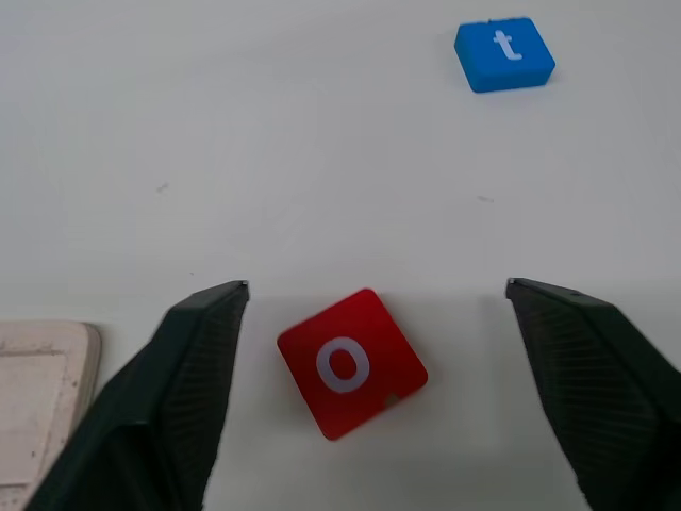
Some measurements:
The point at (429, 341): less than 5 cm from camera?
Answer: No.
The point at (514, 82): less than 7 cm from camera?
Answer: No.
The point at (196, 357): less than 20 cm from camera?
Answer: Yes.
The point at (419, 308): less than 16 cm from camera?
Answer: Yes.
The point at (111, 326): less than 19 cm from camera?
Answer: Yes.
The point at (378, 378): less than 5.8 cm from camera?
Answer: No.
